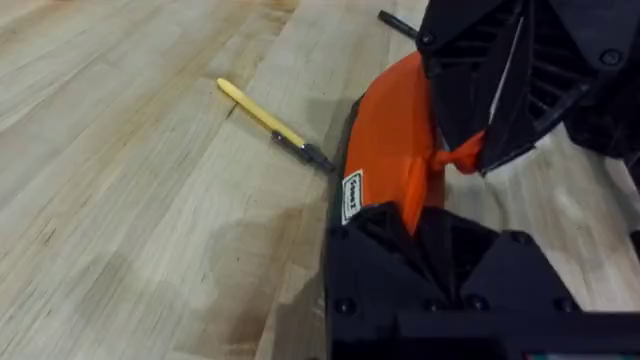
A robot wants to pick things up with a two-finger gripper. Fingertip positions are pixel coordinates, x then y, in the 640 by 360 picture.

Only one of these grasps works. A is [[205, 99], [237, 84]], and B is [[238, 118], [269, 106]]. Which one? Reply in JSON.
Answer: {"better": "B", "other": "off_balance"}

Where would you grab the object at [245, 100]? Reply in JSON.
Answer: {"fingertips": [[252, 133], [281, 114]]}

